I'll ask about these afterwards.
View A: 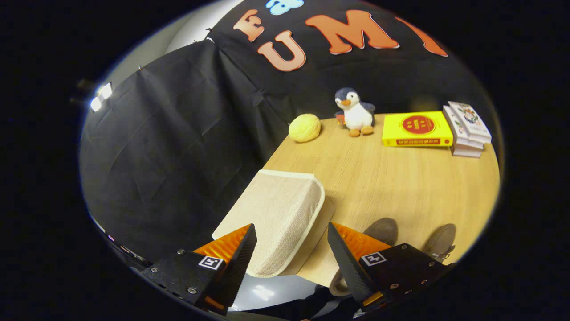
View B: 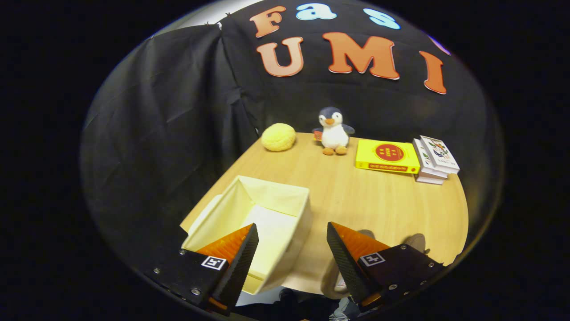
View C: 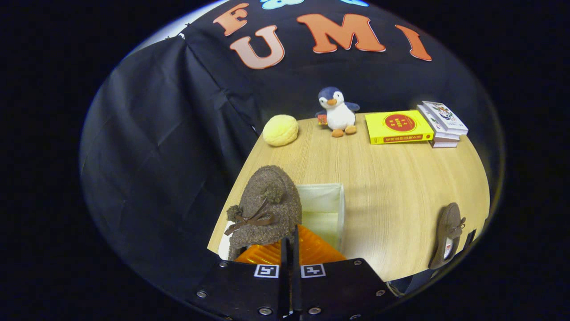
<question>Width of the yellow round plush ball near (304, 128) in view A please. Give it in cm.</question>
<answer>15.3</answer>
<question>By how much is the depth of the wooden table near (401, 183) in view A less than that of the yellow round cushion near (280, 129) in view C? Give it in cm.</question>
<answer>25.9</answer>
